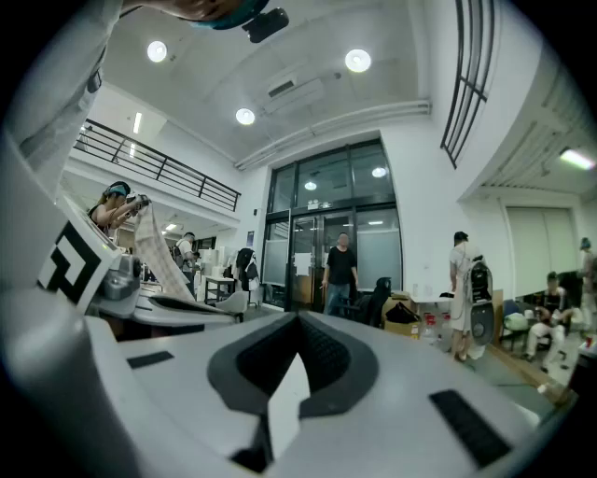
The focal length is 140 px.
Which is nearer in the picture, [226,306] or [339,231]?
[226,306]

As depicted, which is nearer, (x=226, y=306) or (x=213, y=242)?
(x=226, y=306)

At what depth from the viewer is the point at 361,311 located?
154.4cm

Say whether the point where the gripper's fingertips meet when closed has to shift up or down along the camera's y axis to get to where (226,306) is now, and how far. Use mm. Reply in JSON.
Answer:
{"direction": "down", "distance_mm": 741}

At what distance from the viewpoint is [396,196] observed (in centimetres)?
240.1

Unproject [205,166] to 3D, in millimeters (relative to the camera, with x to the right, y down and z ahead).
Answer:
(-2745, -2195, 3398)

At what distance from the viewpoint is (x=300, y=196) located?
3759mm

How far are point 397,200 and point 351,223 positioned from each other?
42.43 inches

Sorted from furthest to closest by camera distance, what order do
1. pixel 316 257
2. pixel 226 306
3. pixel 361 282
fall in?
pixel 316 257, pixel 361 282, pixel 226 306

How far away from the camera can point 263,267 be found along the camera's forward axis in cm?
380.5

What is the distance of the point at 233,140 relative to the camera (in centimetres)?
357.6

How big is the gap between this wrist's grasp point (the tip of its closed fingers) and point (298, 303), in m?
3.378

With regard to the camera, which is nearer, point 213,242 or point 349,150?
point 349,150

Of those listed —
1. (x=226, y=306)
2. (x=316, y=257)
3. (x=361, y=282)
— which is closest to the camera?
(x=226, y=306)

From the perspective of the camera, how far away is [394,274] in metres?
2.376

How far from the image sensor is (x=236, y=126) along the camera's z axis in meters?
3.131

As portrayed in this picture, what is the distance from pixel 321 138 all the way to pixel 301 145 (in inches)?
23.76

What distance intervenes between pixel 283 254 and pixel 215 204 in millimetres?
2341

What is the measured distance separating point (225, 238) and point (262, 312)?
265.3cm

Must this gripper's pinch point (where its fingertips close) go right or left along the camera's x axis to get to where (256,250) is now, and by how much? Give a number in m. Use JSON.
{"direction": "left", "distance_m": 1.119}

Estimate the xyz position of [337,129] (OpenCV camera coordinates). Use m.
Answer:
(1.050, -3.098, 3.213)

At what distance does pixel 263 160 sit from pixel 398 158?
374.6 cm

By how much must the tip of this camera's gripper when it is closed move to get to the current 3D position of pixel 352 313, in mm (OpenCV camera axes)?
(624, 785, 1373)

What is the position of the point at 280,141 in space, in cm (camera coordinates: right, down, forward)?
(-54.3, -287.5, 353.0)

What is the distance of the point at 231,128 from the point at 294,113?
182.6 cm

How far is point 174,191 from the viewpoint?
2.597 meters

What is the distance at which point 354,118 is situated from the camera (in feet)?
9.097
